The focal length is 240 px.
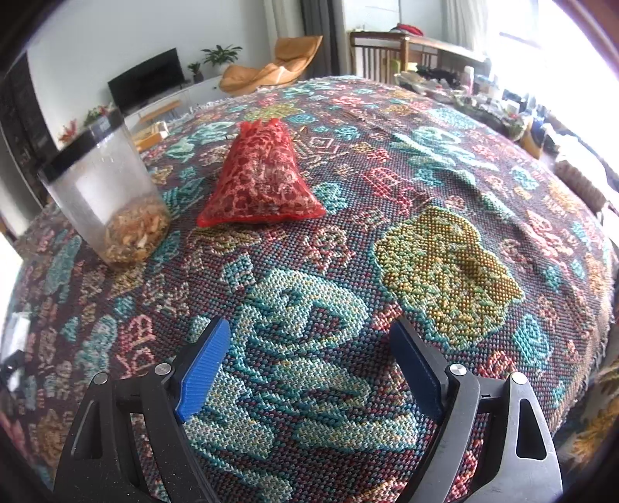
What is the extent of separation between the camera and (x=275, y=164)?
160 millimetres

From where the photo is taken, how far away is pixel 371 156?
22.5 centimetres

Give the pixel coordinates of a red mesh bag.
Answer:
(263,178)

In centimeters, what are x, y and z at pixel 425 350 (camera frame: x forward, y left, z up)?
(8.0, -4.6, -3.7)

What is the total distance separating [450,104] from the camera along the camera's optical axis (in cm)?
55.0

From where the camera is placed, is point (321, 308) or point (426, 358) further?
point (321, 308)

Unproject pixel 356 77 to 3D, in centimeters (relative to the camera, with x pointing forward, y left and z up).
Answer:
(51.1, -13.9, 49.2)

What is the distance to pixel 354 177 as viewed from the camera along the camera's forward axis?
0.663ft

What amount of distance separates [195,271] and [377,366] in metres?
0.13

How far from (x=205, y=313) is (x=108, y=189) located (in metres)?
0.11

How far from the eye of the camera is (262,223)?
0.579ft

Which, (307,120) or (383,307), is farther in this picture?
(307,120)

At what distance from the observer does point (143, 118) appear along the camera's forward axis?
5.728 ft

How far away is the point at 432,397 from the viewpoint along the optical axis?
62mm

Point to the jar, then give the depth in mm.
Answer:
(112,193), 125 mm

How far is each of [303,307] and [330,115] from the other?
0.978 feet

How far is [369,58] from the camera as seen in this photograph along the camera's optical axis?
5.074 ft

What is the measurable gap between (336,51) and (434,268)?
2561 mm

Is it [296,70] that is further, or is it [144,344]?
[296,70]
